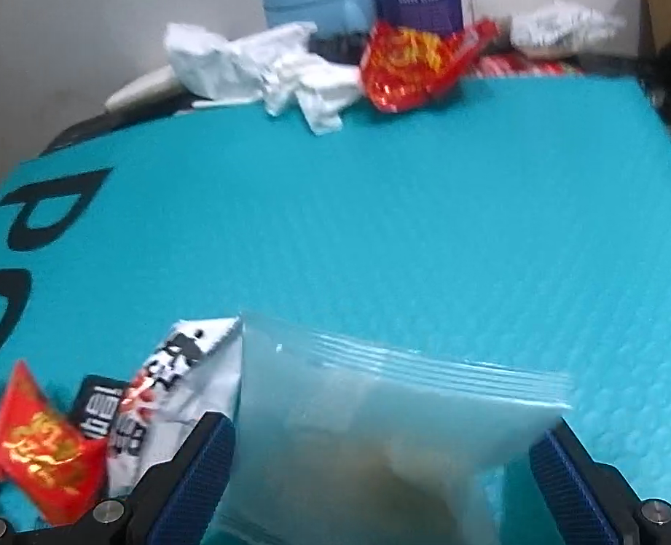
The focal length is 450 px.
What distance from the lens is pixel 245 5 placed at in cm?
34.1

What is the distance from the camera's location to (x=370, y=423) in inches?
4.60

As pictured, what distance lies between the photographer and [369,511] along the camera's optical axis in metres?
0.112

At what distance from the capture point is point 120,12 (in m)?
0.355

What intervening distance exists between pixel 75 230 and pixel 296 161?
16.0 cm

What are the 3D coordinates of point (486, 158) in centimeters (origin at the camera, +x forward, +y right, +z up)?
(20.4, 7.2, 5.6)

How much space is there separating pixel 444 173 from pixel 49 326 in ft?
0.736

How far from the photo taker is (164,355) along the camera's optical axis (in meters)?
0.137

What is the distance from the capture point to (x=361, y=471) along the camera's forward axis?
4.55 inches

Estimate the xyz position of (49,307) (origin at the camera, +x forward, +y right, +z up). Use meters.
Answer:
(0.223, -0.168, -0.017)

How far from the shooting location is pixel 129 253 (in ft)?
0.759

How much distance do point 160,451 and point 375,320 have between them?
87mm

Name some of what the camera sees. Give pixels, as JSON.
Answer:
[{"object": "clear zip bag", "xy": [386, 441]}]

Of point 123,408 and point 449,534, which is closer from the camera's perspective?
point 449,534

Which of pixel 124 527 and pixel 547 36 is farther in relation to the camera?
pixel 547 36

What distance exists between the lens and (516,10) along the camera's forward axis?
29.5cm

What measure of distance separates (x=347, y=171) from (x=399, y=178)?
0.028 meters

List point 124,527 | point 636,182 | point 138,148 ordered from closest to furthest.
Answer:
point 124,527 < point 636,182 < point 138,148
